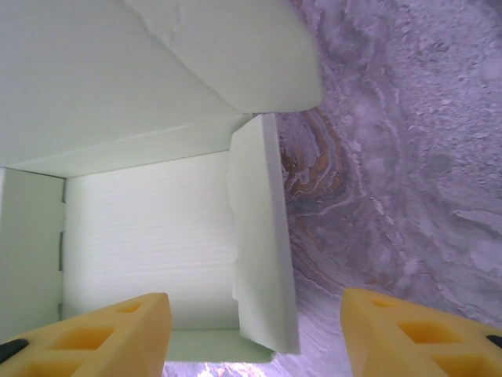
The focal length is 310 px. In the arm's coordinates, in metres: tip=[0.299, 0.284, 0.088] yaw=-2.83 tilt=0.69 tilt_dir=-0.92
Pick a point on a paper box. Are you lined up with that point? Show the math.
Paper box: pixel (142, 174)
Going straight down, the gripper lands at: (275, 292)
Gap right in the picture ≈ -0.092 m
Gap up in the picture ≈ 0.064 m
Picture right, in the arm's axes = (cos(yaw), sin(yaw)) = (cos(-2.83), sin(-2.83)) = (-0.952, -0.307)
Picture up, in the arm's axes = (-sin(yaw), cos(yaw)) = (0.307, -0.952)
Move = gap right * picture right + gap up * picture up = -0.092 * (-0.952, -0.307) + 0.064 * (0.307, -0.952) = (0.107, -0.033) m
Goal = tip + move = (0.299, 0.284) + (0.107, -0.033) = (0.406, 0.251) m
Length of the move = sqrt(0.107^2 + (-0.033)^2) = 0.112 m
Lined up (within 0.02 m)? 0.112 >= 0.02, so no
